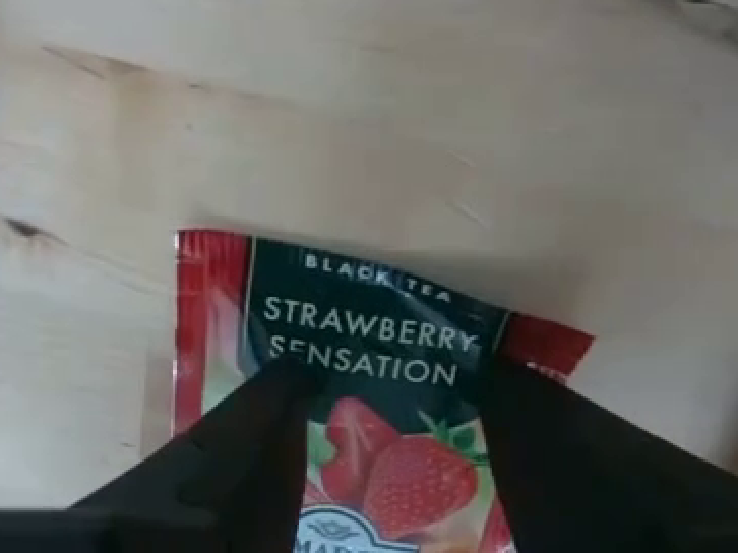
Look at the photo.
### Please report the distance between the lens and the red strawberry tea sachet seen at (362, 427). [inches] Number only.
4.1

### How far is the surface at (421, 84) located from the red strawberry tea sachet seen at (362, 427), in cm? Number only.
5.3

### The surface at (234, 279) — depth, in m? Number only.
0.097

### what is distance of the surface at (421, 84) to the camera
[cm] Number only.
8.3

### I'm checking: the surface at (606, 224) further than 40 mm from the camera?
yep

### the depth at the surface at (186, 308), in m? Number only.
0.102

